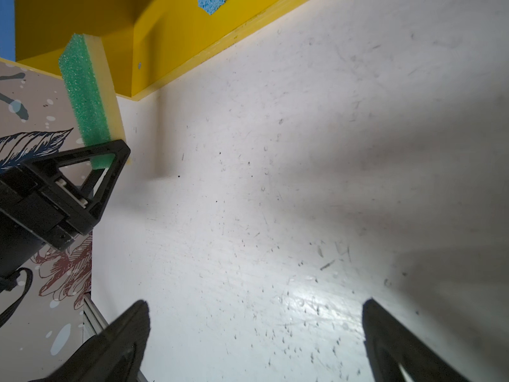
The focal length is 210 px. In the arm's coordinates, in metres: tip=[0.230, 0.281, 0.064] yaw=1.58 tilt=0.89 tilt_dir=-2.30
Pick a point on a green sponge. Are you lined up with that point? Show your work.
Green sponge: pixel (83, 65)
Where the gripper would land if it went straight down: (315, 280)
Gap right in the image ≈ -0.183 m
Gap up in the image ≈ 0.167 m
Image right, in the arm's axes = (cos(yaw), sin(yaw)) = (cos(1.58), sin(1.58)) = (-0.009, 1.000)
Image up, in the arm's axes = (-sin(yaw), cos(yaw)) = (-1.000, -0.009)
Move = gap right · image right + gap up · image up = -0.183 · (-0.009, 1.000) + 0.167 · (-1.000, -0.009) = (-0.165, -0.185) m
Goal = tip + move = (0.230, 0.281) + (-0.165, -0.185) = (0.065, 0.096) m
Length of the move = √((-0.165)² + (-0.185)²) = 0.248 m
Lined up (within 0.02 m)? 0.248 ≥ 0.02, so no
